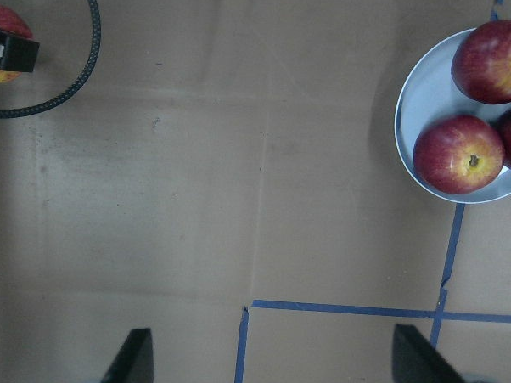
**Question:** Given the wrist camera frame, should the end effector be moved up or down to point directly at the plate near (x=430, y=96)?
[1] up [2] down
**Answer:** 1

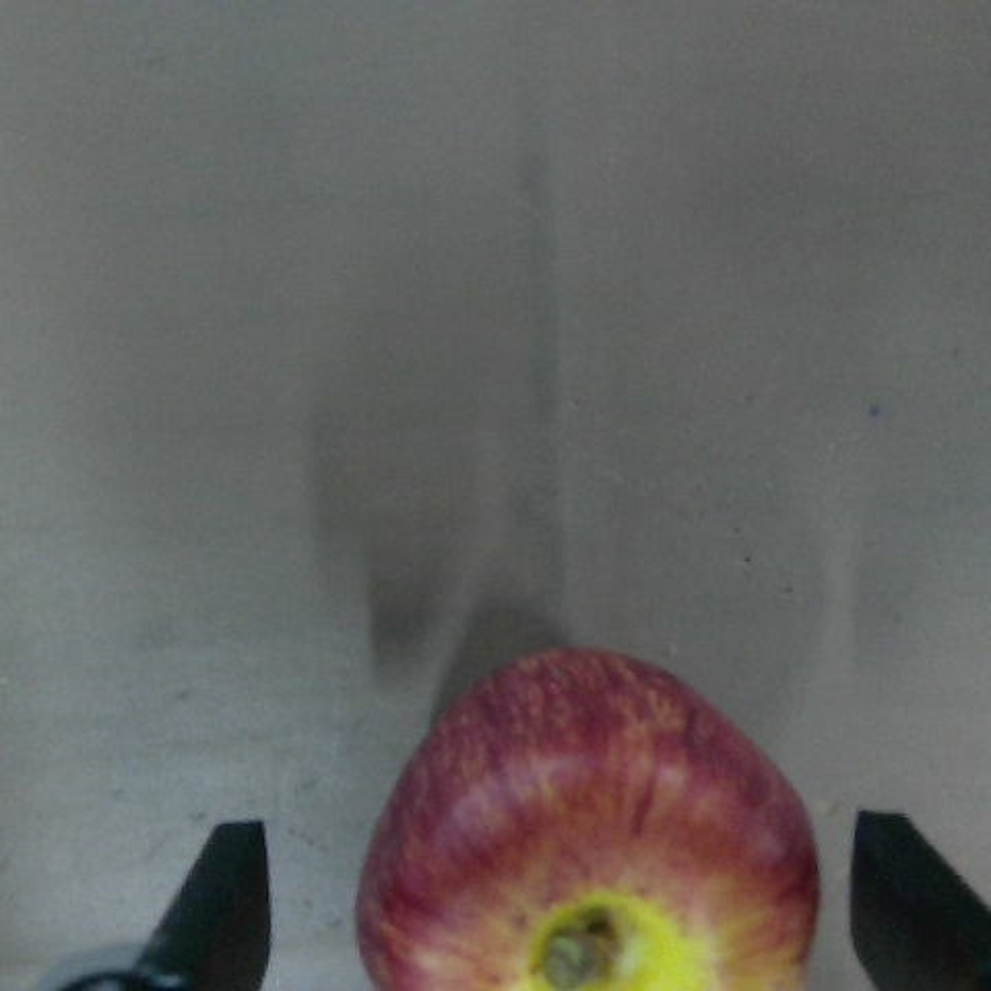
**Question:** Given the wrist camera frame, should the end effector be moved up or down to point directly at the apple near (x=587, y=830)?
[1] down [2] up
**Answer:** 2

